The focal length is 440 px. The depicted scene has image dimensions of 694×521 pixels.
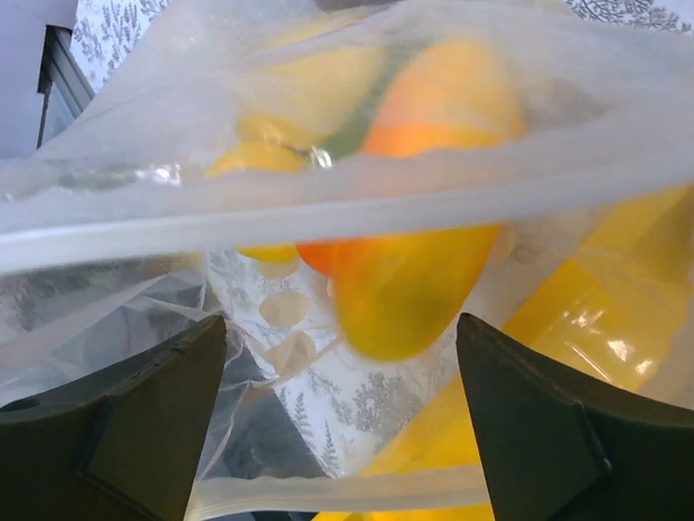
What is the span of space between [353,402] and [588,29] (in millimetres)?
246

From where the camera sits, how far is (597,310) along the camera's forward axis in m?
0.193

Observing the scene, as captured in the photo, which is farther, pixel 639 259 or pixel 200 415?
pixel 639 259

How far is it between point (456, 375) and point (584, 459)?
0.182m

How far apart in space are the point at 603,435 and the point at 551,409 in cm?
1.7

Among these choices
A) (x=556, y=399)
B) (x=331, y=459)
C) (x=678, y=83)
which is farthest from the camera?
(x=331, y=459)

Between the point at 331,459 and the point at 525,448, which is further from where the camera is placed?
the point at 331,459

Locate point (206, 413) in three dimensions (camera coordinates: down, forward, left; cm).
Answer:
(4.5, 12.7, 4.1)

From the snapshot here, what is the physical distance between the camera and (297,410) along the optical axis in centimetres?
34.0

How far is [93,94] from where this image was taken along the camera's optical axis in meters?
0.498

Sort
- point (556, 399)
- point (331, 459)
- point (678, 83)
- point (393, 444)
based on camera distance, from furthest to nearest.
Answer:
point (331, 459), point (393, 444), point (678, 83), point (556, 399)

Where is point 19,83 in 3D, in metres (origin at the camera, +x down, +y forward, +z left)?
(-0.230, 0.568, 0.426)

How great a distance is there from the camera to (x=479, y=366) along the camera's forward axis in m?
0.125

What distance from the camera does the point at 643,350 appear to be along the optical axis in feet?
0.606

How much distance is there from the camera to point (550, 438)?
0.270 ft

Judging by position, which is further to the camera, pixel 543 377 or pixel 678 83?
pixel 678 83

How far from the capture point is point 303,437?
1.109 feet

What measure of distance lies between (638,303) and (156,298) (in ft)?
1.259

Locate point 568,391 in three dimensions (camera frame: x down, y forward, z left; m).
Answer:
(0.025, 0.083, -0.042)

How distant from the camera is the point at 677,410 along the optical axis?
0.071 m

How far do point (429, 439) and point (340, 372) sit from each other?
0.076 meters

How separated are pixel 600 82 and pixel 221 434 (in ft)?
1.285

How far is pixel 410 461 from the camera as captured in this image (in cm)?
26.5
